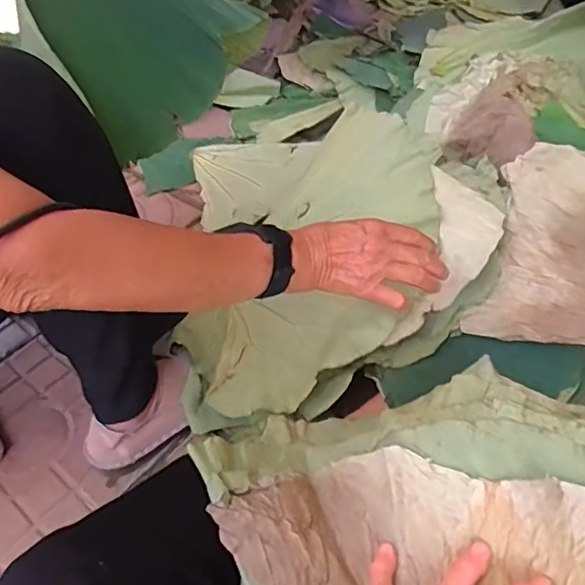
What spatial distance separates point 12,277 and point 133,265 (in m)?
0.07

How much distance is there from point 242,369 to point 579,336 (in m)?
0.36

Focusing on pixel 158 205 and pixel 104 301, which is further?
pixel 158 205

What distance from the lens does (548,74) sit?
40.13 inches

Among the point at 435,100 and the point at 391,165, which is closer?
the point at 391,165

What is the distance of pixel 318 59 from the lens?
1.28m

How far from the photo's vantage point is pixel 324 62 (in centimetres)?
127.1

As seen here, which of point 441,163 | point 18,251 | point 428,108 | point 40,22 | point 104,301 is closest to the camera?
point 18,251

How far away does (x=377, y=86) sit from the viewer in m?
1.19

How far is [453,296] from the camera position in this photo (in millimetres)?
596

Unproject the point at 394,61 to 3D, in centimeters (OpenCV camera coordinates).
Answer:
(22.5, -51.3, 120.3)

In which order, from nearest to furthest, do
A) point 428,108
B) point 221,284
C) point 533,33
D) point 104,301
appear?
point 104,301 → point 221,284 → point 428,108 → point 533,33

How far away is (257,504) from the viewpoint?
39.8 cm

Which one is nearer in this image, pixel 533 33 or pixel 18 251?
pixel 18 251

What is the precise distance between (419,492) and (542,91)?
864 millimetres

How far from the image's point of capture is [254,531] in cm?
38.3

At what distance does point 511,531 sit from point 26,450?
600 millimetres

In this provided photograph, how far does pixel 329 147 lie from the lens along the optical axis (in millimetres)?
748

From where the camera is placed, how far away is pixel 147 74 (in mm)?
716

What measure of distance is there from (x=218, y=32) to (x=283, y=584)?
60.2cm

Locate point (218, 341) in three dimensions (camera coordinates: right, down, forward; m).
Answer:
(-0.098, 0.065, 0.733)

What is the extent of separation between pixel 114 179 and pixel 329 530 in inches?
14.03

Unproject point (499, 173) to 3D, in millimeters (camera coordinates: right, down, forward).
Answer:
(264, -153, 701)
